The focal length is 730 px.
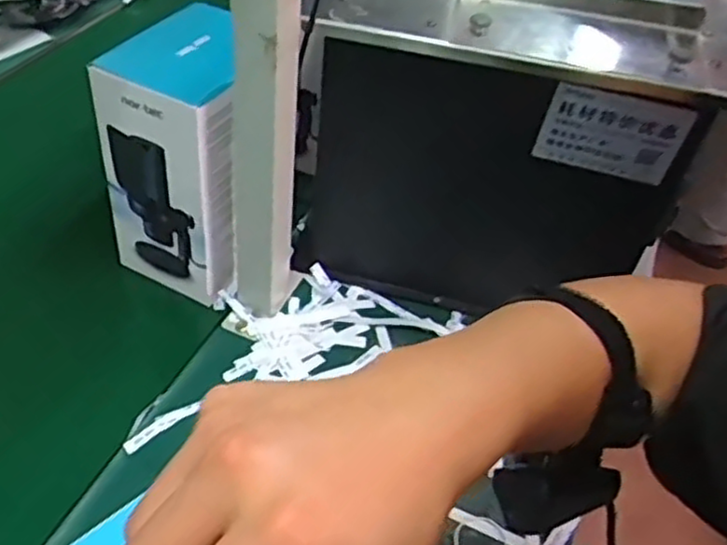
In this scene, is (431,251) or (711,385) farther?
(431,251)

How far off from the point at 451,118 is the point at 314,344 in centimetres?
24.7

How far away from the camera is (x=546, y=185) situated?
63.1 cm

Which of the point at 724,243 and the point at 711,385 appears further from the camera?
the point at 724,243

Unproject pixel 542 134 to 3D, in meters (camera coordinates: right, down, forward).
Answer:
(0.142, -0.109, 0.587)

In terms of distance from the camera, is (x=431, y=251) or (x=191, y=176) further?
(x=431, y=251)

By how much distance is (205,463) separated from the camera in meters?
0.235

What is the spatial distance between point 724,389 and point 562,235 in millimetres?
322

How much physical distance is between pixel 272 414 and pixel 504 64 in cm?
37.3

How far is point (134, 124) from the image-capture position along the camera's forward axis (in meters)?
0.602

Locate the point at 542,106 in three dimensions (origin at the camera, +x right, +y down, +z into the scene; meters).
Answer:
(0.137, -0.127, 0.567)

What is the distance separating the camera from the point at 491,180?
64.2cm

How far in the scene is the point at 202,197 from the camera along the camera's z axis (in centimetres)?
61.7

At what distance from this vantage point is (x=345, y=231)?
29.80 inches

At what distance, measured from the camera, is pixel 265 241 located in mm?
652

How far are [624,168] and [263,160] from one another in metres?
0.287

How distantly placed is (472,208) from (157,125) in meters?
0.289

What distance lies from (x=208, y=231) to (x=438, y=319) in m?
0.240

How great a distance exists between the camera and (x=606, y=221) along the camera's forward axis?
2.115 feet

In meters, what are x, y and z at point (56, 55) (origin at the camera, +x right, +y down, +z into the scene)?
(-0.494, -0.349, 1.133)

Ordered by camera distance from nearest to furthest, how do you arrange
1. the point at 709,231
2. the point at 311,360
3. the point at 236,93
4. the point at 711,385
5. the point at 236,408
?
the point at 236,408, the point at 711,385, the point at 236,93, the point at 311,360, the point at 709,231

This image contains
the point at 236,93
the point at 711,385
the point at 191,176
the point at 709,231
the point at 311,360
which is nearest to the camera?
the point at 711,385

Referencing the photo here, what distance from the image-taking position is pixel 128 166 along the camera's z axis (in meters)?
0.644
